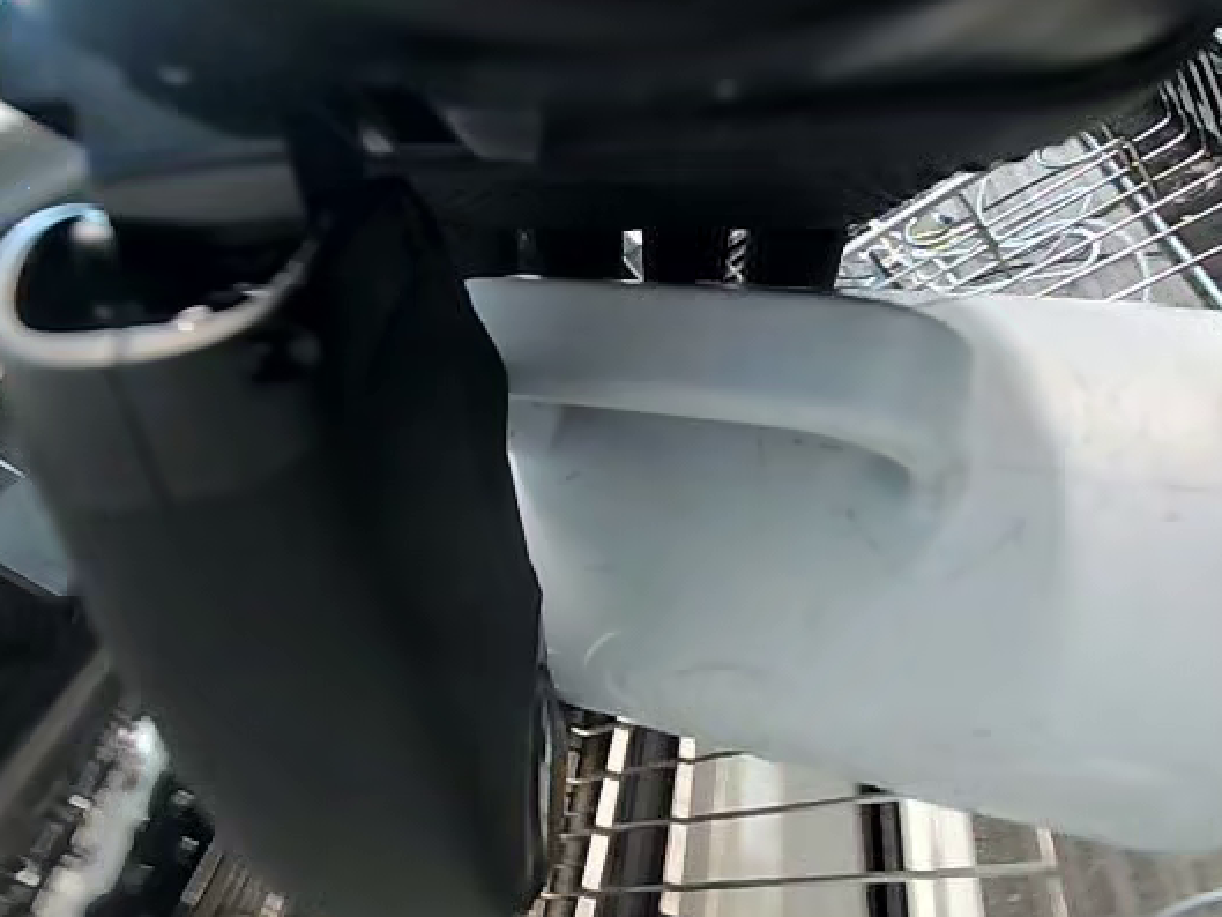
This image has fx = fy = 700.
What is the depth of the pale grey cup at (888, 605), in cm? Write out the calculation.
Real size: about 6.1 cm
Edges: (883, 786), (899, 297)
Size in pixels = sqrt((899 - 883)^2 + (786 - 297)^2) = 489 px
Depth = focal length * real size / size in pixels = 700 * 6.1 / 489 = 8.7 cm
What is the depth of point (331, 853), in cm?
7.0
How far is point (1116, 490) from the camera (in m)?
0.081
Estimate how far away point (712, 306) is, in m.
0.083
